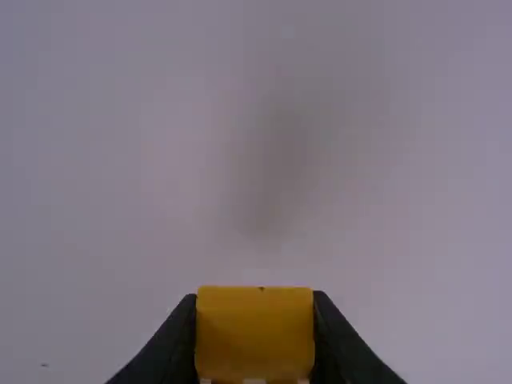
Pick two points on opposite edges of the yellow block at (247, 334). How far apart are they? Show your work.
Physical span ≈ 3.0 cm
Edges: (196, 334), (313, 335)
Span in the image = √((313 − 196)² + (335 − 334)²) = 117 px
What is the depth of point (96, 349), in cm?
22.1
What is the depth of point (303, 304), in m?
0.084
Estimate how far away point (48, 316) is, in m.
0.215
